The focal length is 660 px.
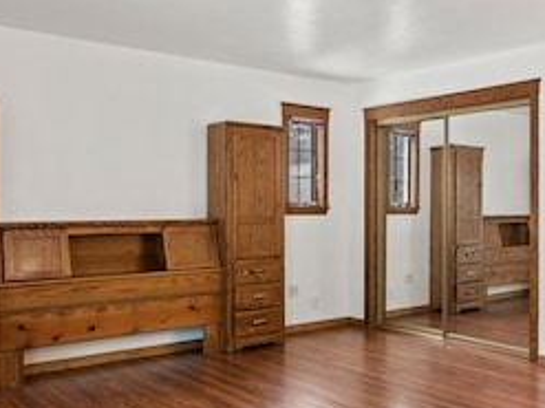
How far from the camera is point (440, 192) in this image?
259 inches

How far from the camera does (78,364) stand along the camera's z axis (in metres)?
5.30

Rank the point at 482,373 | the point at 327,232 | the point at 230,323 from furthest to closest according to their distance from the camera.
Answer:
the point at 327,232
the point at 230,323
the point at 482,373

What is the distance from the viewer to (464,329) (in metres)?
6.08

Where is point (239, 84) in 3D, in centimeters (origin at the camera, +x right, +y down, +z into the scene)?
(-27, -109, 621)

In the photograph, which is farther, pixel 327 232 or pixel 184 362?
pixel 327 232

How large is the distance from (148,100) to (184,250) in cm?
129

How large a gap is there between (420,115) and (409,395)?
113 inches

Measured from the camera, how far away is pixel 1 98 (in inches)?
202

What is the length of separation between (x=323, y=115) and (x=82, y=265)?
2.75 m

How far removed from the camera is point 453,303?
6426mm

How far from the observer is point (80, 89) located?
544 cm

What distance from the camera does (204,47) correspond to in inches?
218

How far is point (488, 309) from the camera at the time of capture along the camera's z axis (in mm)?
6641

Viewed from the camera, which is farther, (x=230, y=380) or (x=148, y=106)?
(x=148, y=106)

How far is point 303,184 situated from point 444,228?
1483 mm

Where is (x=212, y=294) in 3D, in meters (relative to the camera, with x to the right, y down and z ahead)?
(-0.47, 0.76, 5.66)

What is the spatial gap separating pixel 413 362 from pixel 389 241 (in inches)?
73.5

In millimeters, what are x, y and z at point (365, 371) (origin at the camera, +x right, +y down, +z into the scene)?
(712, 1267, 4896)

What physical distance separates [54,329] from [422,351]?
2.89 metres

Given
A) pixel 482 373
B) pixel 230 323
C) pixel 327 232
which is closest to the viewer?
pixel 482 373

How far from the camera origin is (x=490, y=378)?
4.59 m
